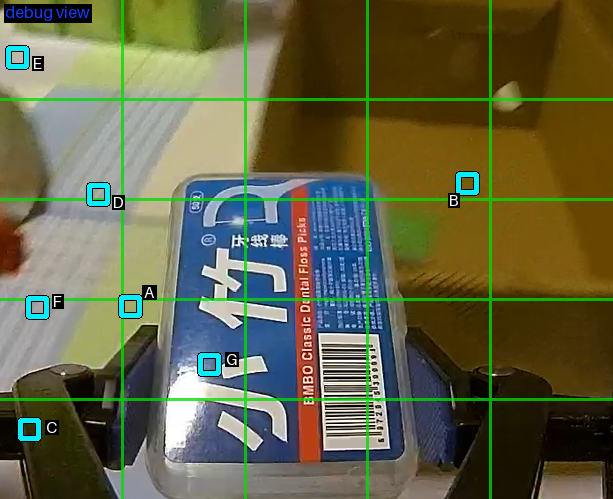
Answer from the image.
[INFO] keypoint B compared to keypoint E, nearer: Keypoint B
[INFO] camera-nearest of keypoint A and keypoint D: Keypoint A
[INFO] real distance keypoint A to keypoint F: 6 centimeters
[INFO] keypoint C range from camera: 8 centimeters
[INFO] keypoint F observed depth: 38 centimeters
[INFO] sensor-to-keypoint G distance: 12 centimeters
